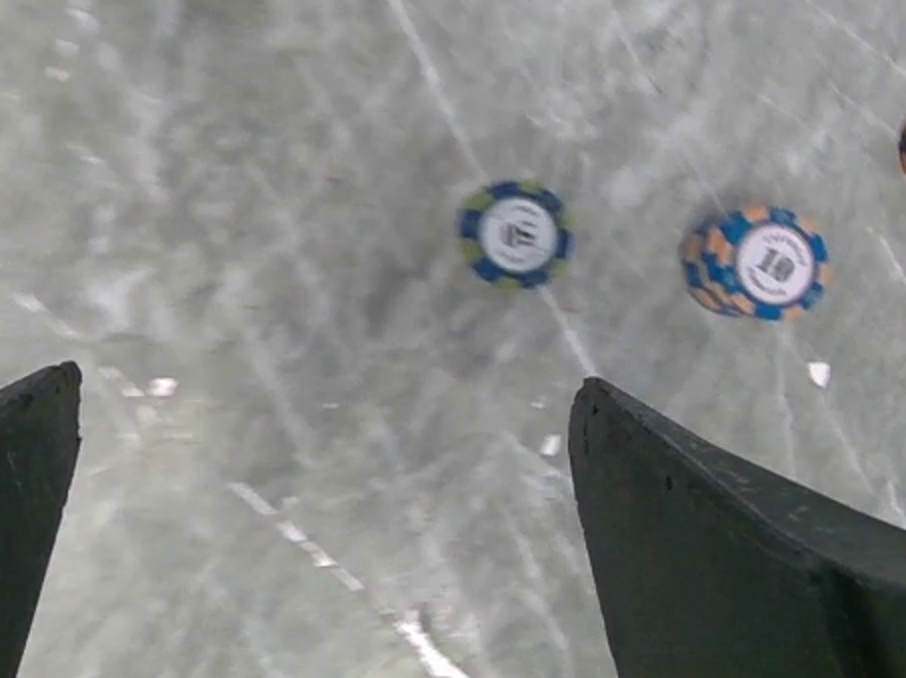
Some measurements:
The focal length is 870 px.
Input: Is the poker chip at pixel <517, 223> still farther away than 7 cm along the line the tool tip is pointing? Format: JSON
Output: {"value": true}
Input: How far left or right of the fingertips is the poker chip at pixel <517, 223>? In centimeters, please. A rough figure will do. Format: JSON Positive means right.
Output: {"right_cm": 6}
